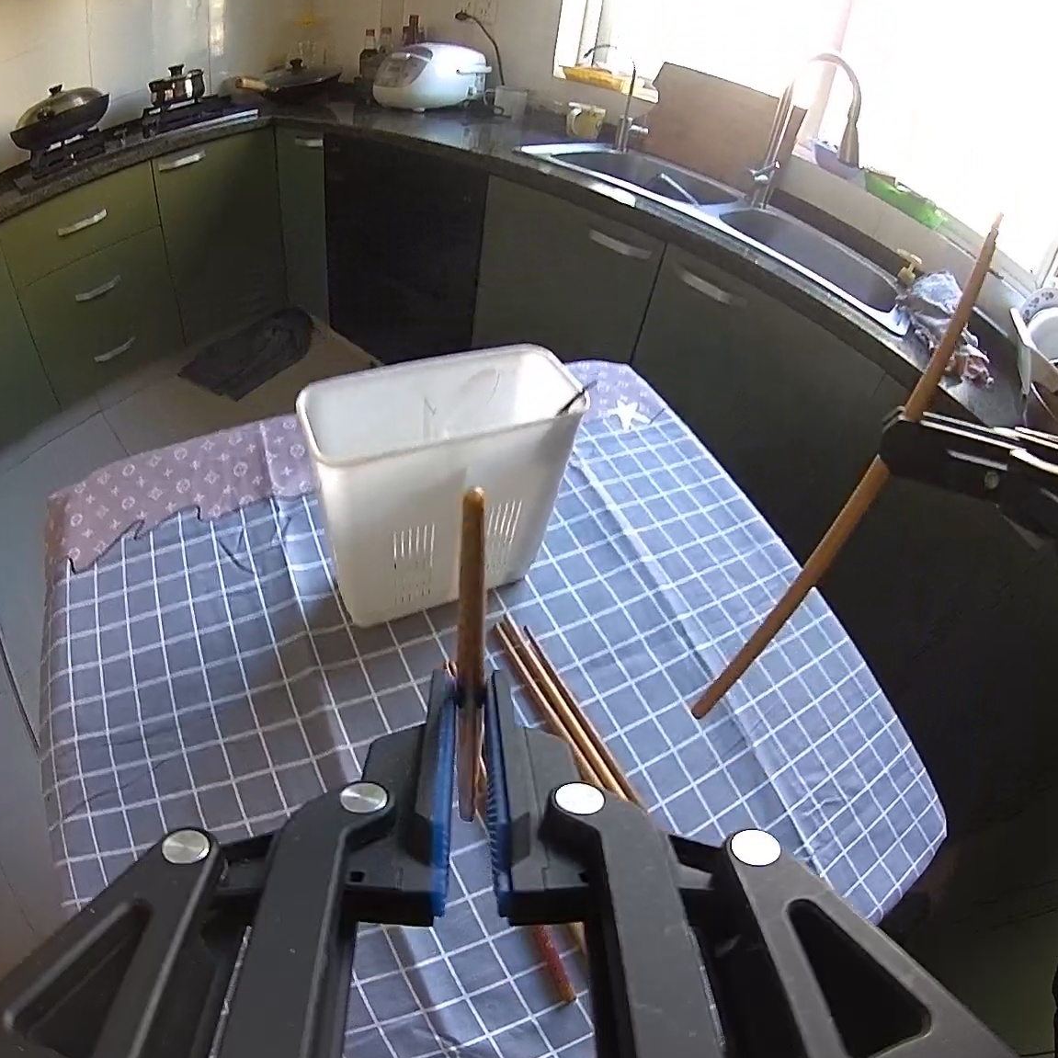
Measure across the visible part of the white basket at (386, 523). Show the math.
Real size: about 13.4 cm
Edge pixels: (323, 508), (570, 449)
Size in pixels = sqrt((570 - 323)^2 + (508 - 449)^2) = 254 px
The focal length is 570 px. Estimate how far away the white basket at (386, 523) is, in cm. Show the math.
Depth = focal length * real size / size in pixels = 570 * 13.4 / 254 = 30.1 cm
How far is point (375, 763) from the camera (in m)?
0.092
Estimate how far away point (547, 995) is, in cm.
23.7
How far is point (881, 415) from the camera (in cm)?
65.7
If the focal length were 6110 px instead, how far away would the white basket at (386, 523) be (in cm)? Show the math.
Depth = focal length * real size / size in pixels = 6110 * 13.4 / 254 = 322.3 cm
